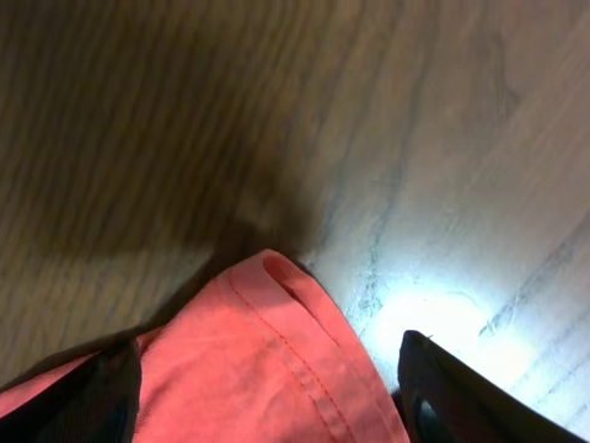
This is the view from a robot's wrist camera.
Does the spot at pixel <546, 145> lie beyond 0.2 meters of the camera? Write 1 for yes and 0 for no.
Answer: 0
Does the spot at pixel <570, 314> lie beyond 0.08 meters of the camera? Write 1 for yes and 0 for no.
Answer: 1
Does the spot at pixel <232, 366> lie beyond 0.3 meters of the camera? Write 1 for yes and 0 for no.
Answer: 0
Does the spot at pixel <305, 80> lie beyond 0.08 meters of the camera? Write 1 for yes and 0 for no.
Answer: 1
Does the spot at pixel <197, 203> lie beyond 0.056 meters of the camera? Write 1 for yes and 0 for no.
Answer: 1
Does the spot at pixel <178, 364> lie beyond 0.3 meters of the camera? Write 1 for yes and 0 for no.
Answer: 0
